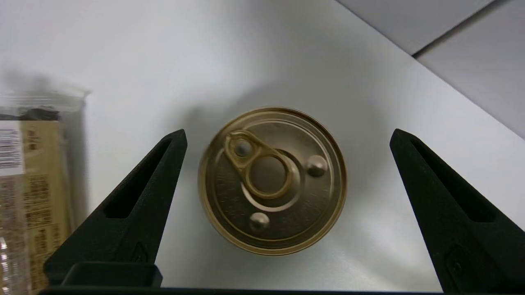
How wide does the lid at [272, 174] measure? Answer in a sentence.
The real-world width of the lid at [272, 174] is close to 70 millimeters.
